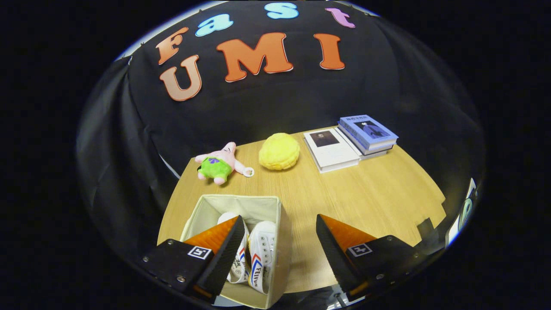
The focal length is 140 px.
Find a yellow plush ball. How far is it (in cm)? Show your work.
Position in the image: (279, 151)
Opposite edges: (259, 150), (299, 153)
Span in the image = sqrt((299 - 259)**2 + (153 - 150)**2) = 40 px
True span ~ 14.4 cm
Depth = focal length * true span / span in the image = 140 * 14.4 / 40 = 50.4 cm
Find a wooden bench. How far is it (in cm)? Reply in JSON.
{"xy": [370, 193], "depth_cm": 36.6}
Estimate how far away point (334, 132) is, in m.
0.635
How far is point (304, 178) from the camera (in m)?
0.482
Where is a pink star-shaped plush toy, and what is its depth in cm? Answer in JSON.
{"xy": [221, 163], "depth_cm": 49.6}
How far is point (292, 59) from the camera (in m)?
0.525
